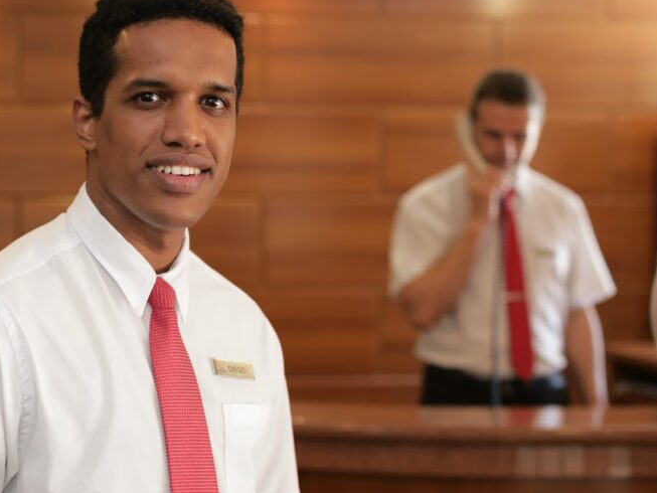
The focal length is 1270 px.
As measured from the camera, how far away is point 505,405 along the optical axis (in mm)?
3753

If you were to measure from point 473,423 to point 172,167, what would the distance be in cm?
156

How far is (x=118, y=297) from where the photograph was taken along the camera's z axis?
1.39 metres

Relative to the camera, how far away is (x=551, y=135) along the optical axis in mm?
6412

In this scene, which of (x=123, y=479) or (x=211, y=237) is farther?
(x=211, y=237)

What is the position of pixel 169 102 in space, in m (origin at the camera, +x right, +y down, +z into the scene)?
(-0.17, -0.15, 1.34)

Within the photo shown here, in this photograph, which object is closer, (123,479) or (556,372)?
(123,479)

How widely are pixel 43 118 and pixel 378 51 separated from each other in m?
1.65

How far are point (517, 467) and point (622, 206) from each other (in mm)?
4021

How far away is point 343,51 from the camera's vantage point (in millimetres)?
6186

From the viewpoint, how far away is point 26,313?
127 centimetres

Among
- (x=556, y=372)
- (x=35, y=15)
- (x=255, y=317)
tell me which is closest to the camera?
(x=255, y=317)

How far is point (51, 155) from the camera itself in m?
5.96

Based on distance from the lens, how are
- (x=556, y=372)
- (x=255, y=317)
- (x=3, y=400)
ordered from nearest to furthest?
(x=3, y=400) → (x=255, y=317) → (x=556, y=372)

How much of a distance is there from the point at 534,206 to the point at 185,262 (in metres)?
2.52

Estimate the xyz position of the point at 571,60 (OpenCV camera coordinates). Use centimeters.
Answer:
(121, -93, 641)

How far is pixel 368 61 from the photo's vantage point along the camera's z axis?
6.21 m

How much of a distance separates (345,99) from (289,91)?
28 cm

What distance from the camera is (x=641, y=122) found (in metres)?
6.53

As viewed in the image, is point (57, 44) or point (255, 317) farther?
point (57, 44)

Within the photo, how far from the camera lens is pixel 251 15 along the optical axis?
19.9ft

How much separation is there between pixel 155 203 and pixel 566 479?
1632mm

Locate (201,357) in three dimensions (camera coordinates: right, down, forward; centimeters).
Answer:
(-14, 13, 144)
